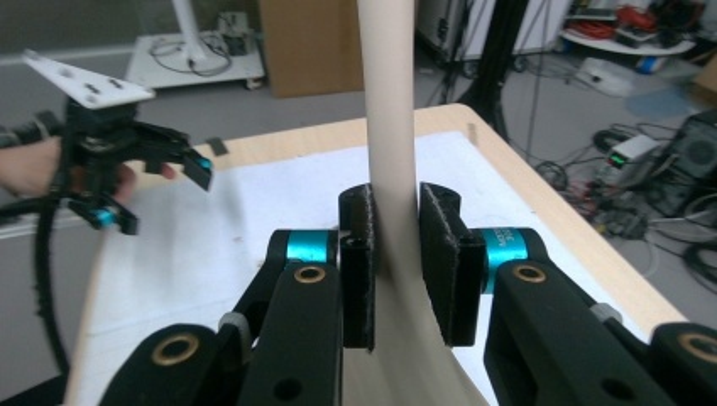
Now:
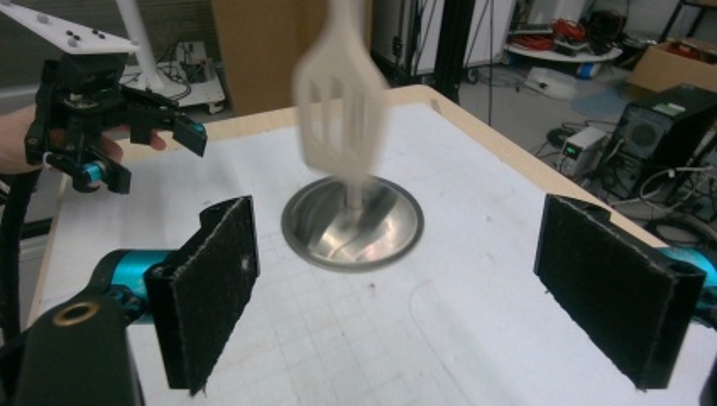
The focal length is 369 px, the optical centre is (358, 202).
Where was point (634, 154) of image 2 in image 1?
[688, 171]
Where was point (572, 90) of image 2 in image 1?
[628, 86]
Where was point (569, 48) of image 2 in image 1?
[631, 38]
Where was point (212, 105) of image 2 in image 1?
[250, 81]
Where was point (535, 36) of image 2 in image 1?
[595, 22]
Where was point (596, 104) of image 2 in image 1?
[653, 104]
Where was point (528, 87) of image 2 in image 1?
[579, 79]
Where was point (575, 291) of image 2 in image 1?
on the gripper
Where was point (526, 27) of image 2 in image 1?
[587, 12]
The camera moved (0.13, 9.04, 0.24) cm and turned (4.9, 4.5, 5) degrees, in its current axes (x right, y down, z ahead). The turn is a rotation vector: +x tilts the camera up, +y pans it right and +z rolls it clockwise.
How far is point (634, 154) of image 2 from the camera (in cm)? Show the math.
In image 1: (688, 171)
Lens distortion: small
Without the rotation = (688, 171) rotated by (-4.9, -4.5, -5) degrees = (635, 178)
Shift in y = 178 - 154 = 24 px
Pixels from centre = 178 - 202 = -24 px
Depth = (focal length × move down - pixels from centre × move ahead) / shift = (369 × 9.04 - (-24) × 0.24) / 24 = (3335.76 - (-5.76)) / 24 = 3341.52 / 24 = 139.2 cm
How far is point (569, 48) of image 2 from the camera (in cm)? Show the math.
In image 1: (631, 38)
Lens distortion: small
Without the rotation = (631, 38) rotated by (-4.9, -4.5, -5) degrees = (568, 62)
Shift in y = 62 - 48 = 14 px
Pixels from centre = 62 - 202 = -140 px
Depth = (focal length × move down - pixels from centre × move ahead) / shift = (369 × 9.04 - (-140) × 0.24) / 14 = (3335.76 - (-33.6)) / 14 = 3369.36 / 14 = 240.7 cm
